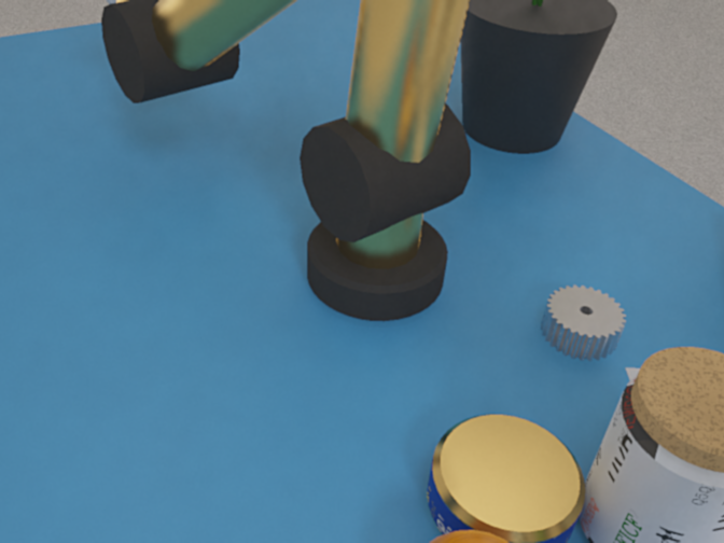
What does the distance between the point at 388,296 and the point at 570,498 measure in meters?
0.190

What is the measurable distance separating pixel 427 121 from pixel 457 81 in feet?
1.422

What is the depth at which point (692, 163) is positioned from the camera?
7.423 feet

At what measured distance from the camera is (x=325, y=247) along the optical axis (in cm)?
56.3

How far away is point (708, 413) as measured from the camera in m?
0.351

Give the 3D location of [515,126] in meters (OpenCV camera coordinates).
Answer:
(0.150, -0.141, 0.731)

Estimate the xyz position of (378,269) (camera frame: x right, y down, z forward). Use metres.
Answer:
(0.012, -0.001, 0.545)

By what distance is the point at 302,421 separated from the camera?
0.478 metres

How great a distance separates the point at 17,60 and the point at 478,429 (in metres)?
0.714

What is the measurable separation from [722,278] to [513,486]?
12.53 inches

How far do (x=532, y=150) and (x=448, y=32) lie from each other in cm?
34.6

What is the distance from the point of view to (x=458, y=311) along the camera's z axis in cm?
56.7

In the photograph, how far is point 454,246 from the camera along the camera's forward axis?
631 millimetres

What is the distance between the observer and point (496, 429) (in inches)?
17.25

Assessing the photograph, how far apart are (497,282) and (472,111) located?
9.04 inches

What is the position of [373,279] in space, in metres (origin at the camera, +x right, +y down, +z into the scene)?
(0.008, 0.006, 0.537)

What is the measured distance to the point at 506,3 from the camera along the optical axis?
0.706 meters

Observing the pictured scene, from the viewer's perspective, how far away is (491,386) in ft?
1.677

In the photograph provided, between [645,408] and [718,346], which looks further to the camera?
[718,346]
